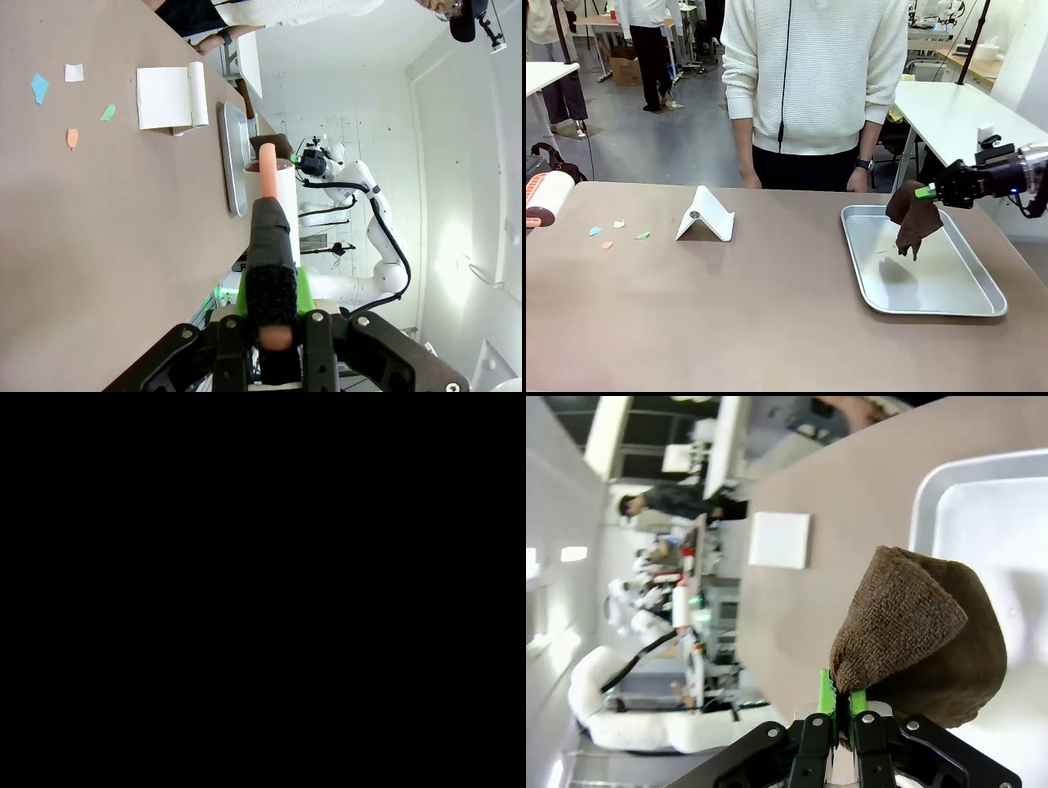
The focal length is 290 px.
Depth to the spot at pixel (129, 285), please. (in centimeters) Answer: 37.1 centimeters
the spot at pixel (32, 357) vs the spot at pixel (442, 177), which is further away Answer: the spot at pixel (442, 177)
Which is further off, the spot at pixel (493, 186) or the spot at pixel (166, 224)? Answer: the spot at pixel (493, 186)
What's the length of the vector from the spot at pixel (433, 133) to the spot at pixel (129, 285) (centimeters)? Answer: 357.1 centimeters
